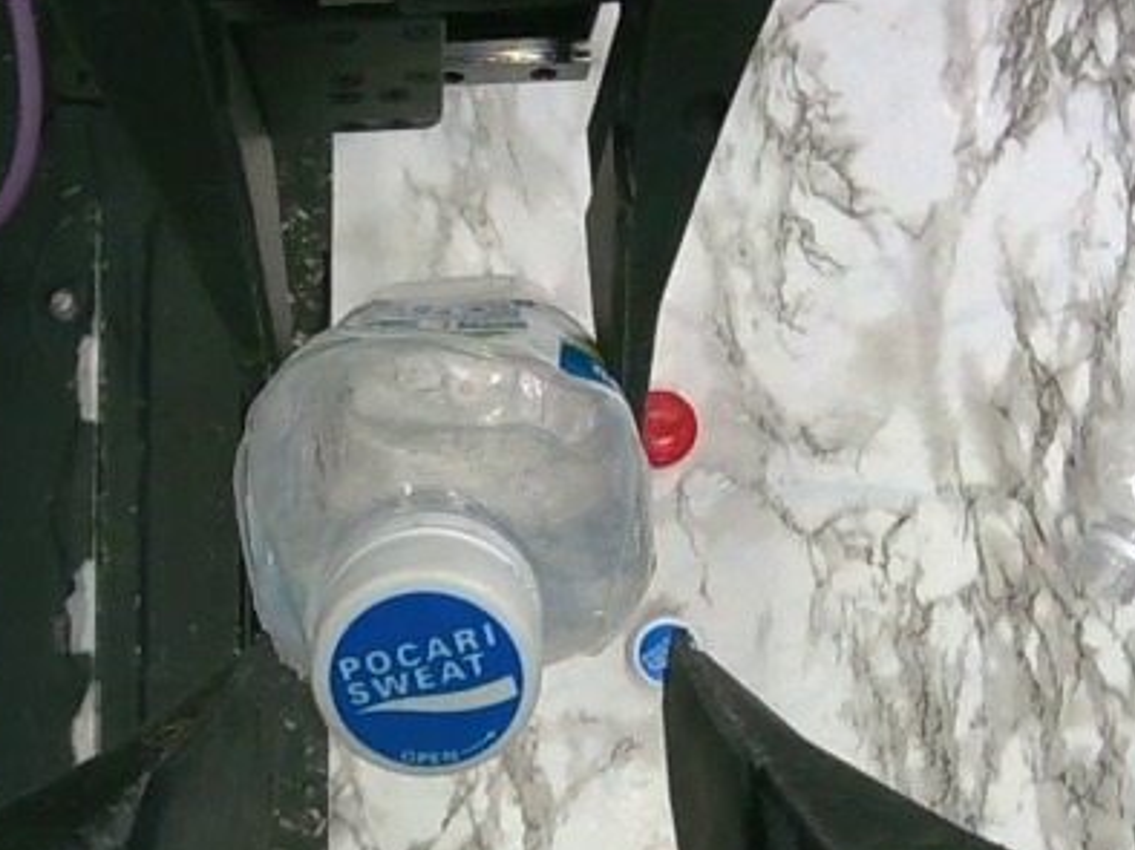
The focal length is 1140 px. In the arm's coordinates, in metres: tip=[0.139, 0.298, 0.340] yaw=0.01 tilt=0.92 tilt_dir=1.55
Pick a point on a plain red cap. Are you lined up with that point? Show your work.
Plain red cap: at (669, 427)
Where the gripper would land if lowered straight down: (471, 674)
Offset right in the image ≈ 0.083 m
Offset up in the image ≈ 0.075 m
Image right, in the arm's axes = (cos(yaw), sin(yaw)) = (cos(0.01), sin(0.01)) = (1.000, 0.010)
Image up, in the arm's axes = (-sin(yaw), cos(yaw)) = (-0.010, 1.000)
Move = offset right · image right + offset up · image up = 0.083 · (1.000, 0.010) + 0.075 · (-0.010, 1.000) = (0.082, 0.076) m
Target = tip + move = (0.139, 0.298) + (0.082, 0.076) = (0.221, 0.374) m
Distance to move = √(0.082² + 0.076²) = 0.112 m
Lined up (within 0.02 m)? 0.112 ≥ 0.02, so no
